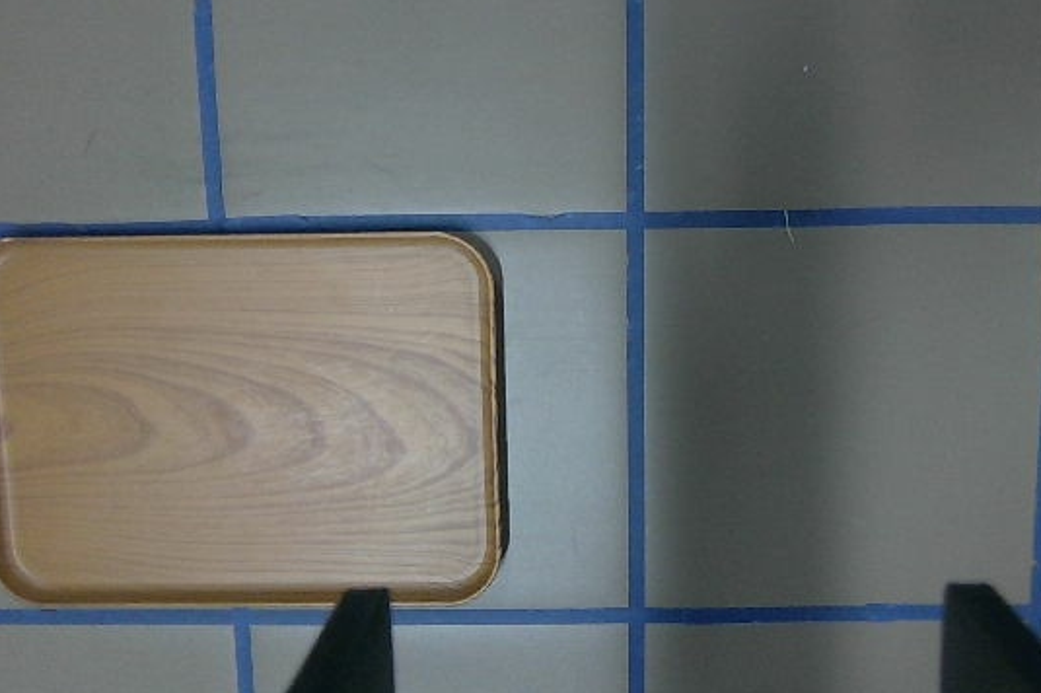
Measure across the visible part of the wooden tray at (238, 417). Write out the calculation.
Actual span ≈ 22.4 cm
Edges: (231, 236), (235, 602)
Span in the image = √((235 - 231)² + (602 - 236)²) = 366 px
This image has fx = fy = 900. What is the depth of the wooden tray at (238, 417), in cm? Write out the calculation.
Distance from the camera = focal length × actual span / span in the image = 900 × 22.4 / 366 = 55.1 cm
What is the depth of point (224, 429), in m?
0.537
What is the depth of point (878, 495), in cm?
53.9
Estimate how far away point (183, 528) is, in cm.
54.5
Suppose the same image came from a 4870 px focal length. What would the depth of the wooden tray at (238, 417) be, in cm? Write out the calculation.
Distance from the camera = focal length × actual span / span in the image = 4870 × 22.4 / 366 = 298.1 cm
